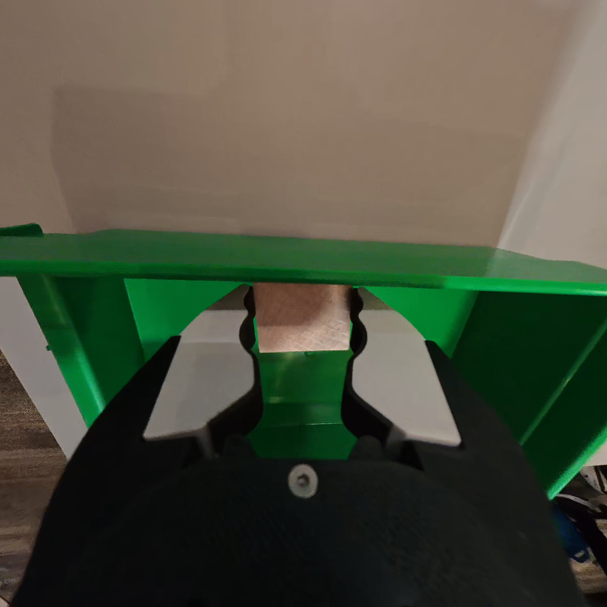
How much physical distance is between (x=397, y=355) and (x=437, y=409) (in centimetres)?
2.1

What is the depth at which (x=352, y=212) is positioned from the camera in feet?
0.556

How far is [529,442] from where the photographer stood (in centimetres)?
16.9

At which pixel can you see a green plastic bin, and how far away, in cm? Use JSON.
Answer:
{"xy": [528, 378], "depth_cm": 16.8}

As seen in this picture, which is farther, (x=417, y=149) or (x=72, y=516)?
(x=417, y=149)

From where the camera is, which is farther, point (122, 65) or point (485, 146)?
point (485, 146)

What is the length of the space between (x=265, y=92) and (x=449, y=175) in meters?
0.121

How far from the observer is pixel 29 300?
12.3cm

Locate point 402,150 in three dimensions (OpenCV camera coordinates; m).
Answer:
(0.061, -0.092, 0.155)

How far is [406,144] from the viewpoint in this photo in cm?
15.4

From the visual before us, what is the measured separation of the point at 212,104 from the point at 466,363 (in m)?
0.258

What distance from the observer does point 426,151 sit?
0.157 metres

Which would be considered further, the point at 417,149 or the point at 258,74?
the point at 417,149

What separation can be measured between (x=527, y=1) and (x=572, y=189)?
0.372 ft

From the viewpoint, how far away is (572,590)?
0.136 feet

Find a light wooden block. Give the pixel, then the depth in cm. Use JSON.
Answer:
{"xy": [301, 320], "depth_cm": 13.1}

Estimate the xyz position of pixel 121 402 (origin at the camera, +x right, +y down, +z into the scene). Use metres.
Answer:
(-0.049, 0.027, 0.069)

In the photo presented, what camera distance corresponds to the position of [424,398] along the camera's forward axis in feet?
0.235

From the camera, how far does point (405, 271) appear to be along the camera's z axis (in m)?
0.084
